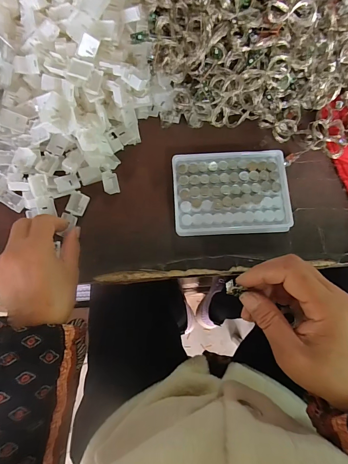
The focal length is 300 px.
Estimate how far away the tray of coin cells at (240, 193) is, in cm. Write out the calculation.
Endpoints: (173, 193), (289, 193)
Physical span ~ 13.7 cm
Span in the image = 289 - 173 = 116 px
Depth = focal length * physical span / span in the image = 300 * 13.7 / 116 = 35.4 cm
